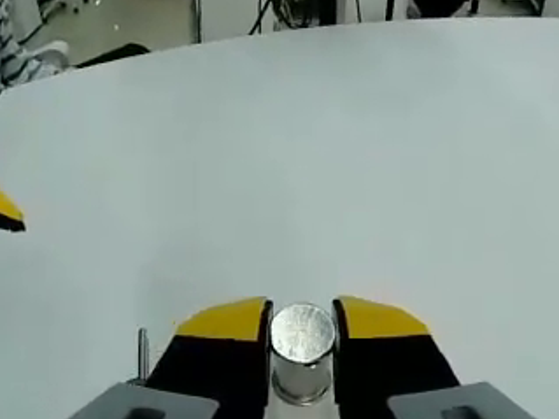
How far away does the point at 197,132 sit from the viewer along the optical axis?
271 mm

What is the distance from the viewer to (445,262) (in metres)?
0.19

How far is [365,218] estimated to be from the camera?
21.2cm

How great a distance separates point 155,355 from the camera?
162mm

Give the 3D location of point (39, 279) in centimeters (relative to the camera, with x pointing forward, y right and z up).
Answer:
(18.5, -14.0, -4.9)

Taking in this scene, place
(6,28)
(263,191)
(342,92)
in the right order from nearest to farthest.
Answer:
(263,191)
(342,92)
(6,28)

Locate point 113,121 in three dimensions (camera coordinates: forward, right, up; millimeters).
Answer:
(285, -141, 69)

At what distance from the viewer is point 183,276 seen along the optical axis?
0.625 feet

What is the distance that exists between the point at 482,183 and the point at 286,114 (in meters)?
0.16

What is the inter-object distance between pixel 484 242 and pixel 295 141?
0.477 feet

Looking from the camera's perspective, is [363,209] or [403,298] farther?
[363,209]

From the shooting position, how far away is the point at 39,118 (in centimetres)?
29.4

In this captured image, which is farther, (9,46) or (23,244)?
(9,46)

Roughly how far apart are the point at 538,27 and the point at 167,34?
7.400ft

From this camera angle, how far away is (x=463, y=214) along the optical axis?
0.683 feet

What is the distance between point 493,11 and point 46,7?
12.320ft

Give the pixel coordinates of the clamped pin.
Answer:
[304, 340]

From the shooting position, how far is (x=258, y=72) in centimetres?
32.8
